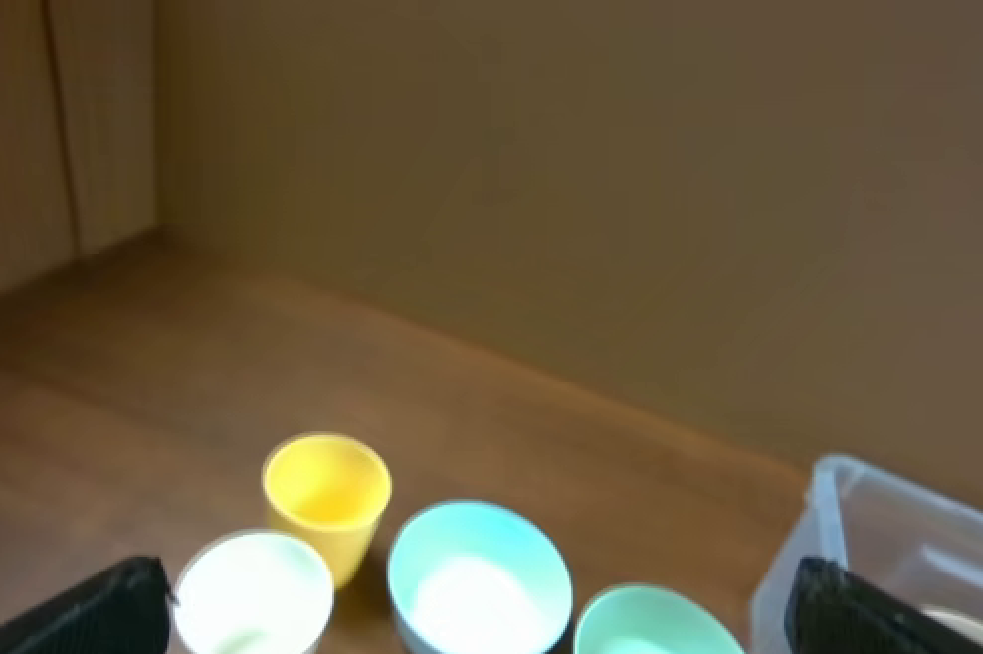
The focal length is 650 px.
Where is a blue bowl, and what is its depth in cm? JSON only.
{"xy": [478, 575], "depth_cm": 46.3}
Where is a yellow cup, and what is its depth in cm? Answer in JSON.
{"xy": [325, 478], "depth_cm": 43.3}
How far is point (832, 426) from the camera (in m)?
0.627
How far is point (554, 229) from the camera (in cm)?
61.6
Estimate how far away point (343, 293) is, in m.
0.727
